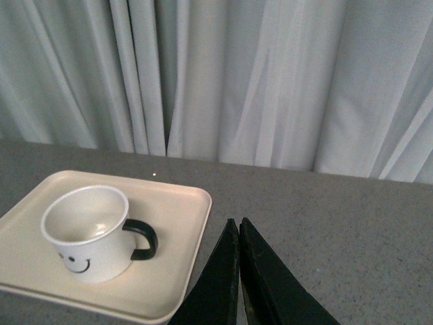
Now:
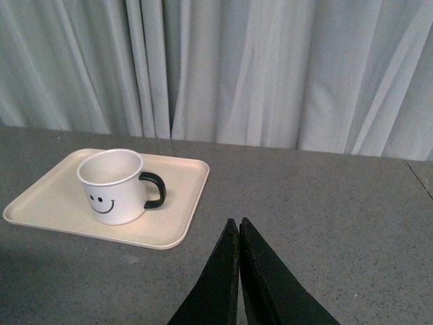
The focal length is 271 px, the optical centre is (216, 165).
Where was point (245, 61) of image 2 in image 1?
[257, 70]
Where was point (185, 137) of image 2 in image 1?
[182, 155]
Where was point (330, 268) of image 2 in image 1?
out of view
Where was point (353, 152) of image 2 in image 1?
[381, 176]
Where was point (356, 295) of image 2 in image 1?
out of view
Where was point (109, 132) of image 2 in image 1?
[95, 146]
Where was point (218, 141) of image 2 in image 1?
[222, 160]
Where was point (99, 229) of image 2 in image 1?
[74, 289]
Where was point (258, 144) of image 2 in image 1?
[269, 164]
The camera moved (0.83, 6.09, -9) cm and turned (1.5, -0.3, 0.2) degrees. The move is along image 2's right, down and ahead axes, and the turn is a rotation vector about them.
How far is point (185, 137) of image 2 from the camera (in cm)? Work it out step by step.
Same point in image 1: (182, 155)
Lens distortion: small
With the camera's turn undone = (182, 155) rotated by (-1.5, 0.3, -0.2) degrees = (183, 162)
Parallax in y = 162 - 137 = 25 px
Pixels from centre = 162 - 165 = -3 px
Depth = (focal length · move down - pixels from centre · move ahead) / parallax = (271 · 6.09 - (-3) · (-9)) / 25 = (1650.39 - 27) / 25 = 1623.39 / 25 = 64.9 cm
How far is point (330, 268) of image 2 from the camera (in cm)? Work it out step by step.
Same point in image 1: out of view, so can't triangulate
Depth ≈ 35.1 cm
